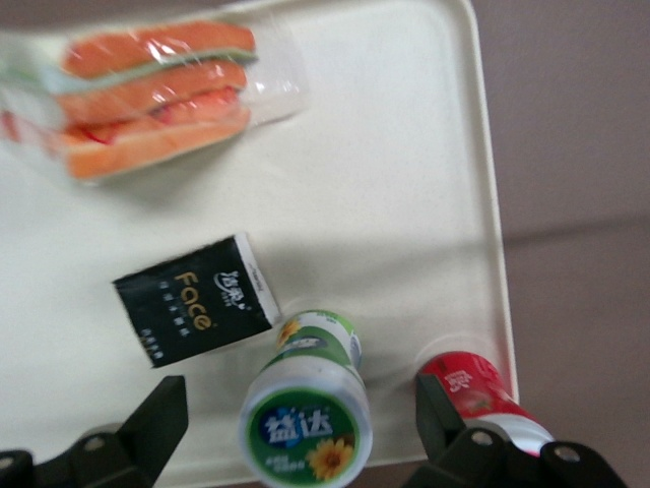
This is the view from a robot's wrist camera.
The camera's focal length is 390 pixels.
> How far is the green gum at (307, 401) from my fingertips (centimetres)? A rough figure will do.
About 1 centimetre.
